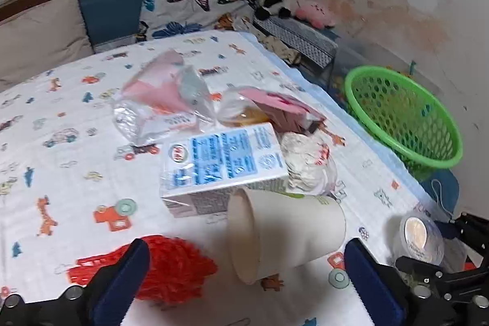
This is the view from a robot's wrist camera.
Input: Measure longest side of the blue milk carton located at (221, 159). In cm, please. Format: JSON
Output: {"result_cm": 10}
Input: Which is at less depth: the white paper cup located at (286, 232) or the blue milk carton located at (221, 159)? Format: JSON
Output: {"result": "white paper cup"}
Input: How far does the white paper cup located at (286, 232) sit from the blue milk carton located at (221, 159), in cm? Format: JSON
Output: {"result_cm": 9}
